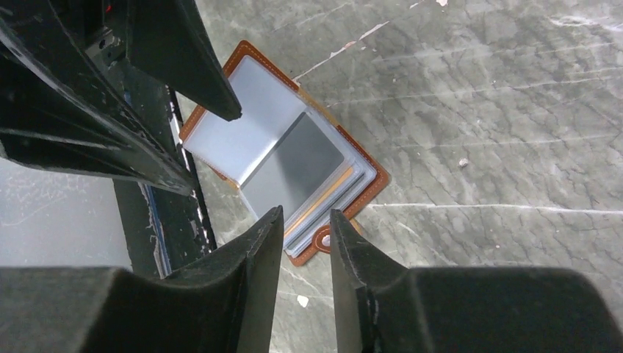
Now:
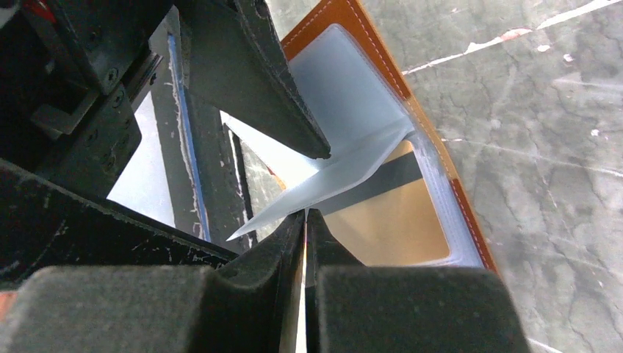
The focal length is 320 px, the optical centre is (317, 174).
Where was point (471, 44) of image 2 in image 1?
[331, 53]
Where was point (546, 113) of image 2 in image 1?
[372, 77]
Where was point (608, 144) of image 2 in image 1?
[401, 84]
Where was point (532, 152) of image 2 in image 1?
[372, 98]
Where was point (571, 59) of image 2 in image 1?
[375, 50]
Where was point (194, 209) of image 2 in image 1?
[149, 225]
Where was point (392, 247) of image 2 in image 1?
[309, 168]
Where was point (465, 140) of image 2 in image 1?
[339, 102]
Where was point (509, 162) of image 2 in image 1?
[363, 107]
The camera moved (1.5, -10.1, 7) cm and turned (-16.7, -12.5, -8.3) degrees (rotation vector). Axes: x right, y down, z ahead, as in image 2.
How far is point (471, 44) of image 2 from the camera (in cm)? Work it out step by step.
Same point in image 1: (331, 53)
Lens distortion: small
Without the rotation = (331, 53) rotated by (16.7, 12.5, 8.3) degrees = (442, -70)
Parallax in y = -70 - 44 = -114 px
Pixels from centre = -70 - 174 = -244 px
Depth = (focal length * move down - pixels from centre * move ahead) / parallax = (320 * (-10.1) - (-244) * 7) / (-114) = (-3232 - (-1708)) / (-114) = -1524 / (-114) = 13.4 cm
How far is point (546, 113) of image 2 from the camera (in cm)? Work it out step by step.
Same point in image 1: (372, 77)
Lens distortion: small
Without the rotation = (372, 77) rotated by (16.7, 12.5, 8.3) degrees = (488, -34)
Parallax in y = -34 - 113 = -147 px
Pixels from centre = -34 - 174 = -208 px
Depth = (focal length * move down - pixels from centre * move ahead) / parallax = (320 * (-10.1) - (-208) * 7) / (-147) = (-3232 - (-1456)) / (-147) = -1776 / (-147) = 12.1 cm
